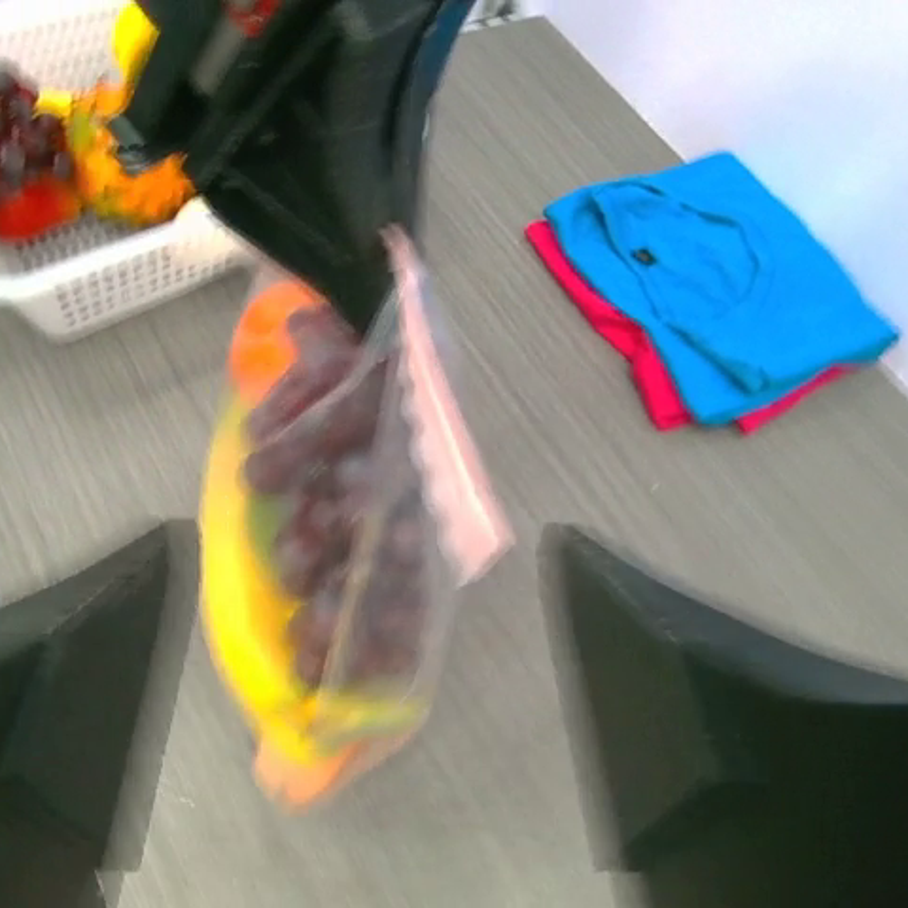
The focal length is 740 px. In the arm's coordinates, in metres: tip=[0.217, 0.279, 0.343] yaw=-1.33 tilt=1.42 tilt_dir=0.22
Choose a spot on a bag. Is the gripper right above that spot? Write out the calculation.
Bag: pixel (349, 511)
Going straight down, the gripper lands at: (306, 773)
Gap right in the image ≈ 0.003 m
Gap up in the image ≈ 0.060 m
Image right, in the arm's axes = (cos(yaw), sin(yaw)) = (cos(-1.33), sin(-1.33)) = (0.238, -0.971)
Image up, in the arm's axes = (-sin(yaw), cos(yaw)) = (0.971, 0.238)
Move = gap right × image right + gap up × image up = 0.003 × (0.238, -0.971) + 0.060 × (0.971, 0.238) = (0.059, 0.011) m
Target = tip + move = (0.217, 0.279) + (0.059, 0.011) = (0.276, 0.290) m
Distance to move = √(0.059² + 0.011²) = 0.060 m
Lined up (within 0.02 m)? 0.060 ≥ 0.02, so no
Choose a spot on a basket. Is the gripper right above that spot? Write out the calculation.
Basket: pixel (97, 273)
Going straight down, the gripper lands at: (306, 773)
Gap right in the image ≈ -0.149 m
Gap up in the image ≈ 0.269 m
Image right, in the arm's axes = (cos(yaw), sin(yaw)) = (cos(-1.33), sin(-1.33)) = (0.238, -0.971)
Image up, in the arm's axes = (-sin(yaw), cos(yaw)) = (0.971, 0.238)
Move = gap right × image right + gap up × image up = -0.149 × (0.238, -0.971) + 0.269 × (0.971, 0.238) = (0.226, 0.209) m
Target = tip + move = (0.217, 0.279) + (0.226, 0.209) = (0.443, 0.488) m
Distance to move = √(0.226² + 0.209²) = 0.308 m
Lined up (within 0.02 m)? 0.308 ≥ 0.02, so no
